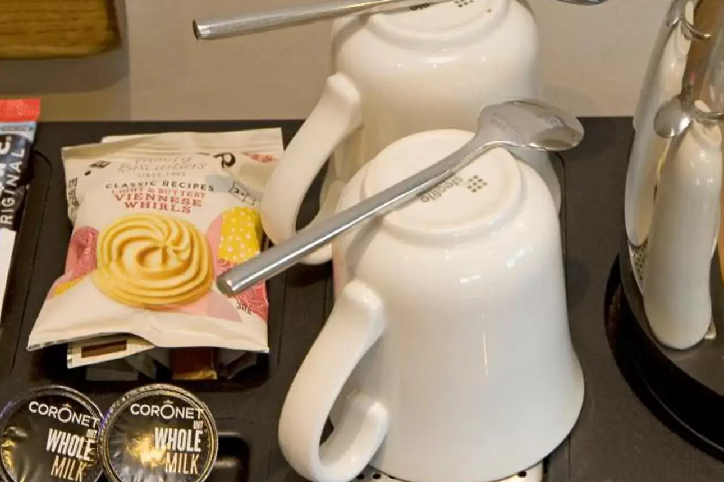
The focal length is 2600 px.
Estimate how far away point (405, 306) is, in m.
0.72
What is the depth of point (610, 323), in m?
0.80
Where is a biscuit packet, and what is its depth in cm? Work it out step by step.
Position in the image: (164, 239)
Opposite edges: (40, 346), (262, 128)
Size in pixels = √((262 - 40)² + (346 - 128)²) = 311 px
Actual size ≈ 9.6 cm
Distance from the camera = focal length × actual size / size in pixels = 2600 × 9.6 / 311 = 80.3 cm
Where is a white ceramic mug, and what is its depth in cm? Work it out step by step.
Position in the image: (439, 329)
Opposite edges: (395, 477), (499, 151)
Size in pixels = √((499 - 395)² + (477 - 151)²) = 342 px
Actual size ≈ 9.6 cm
Distance from the camera = focal length × actual size / size in pixels = 2600 × 9.6 / 342 = 73.0 cm
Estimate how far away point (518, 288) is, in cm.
72.3
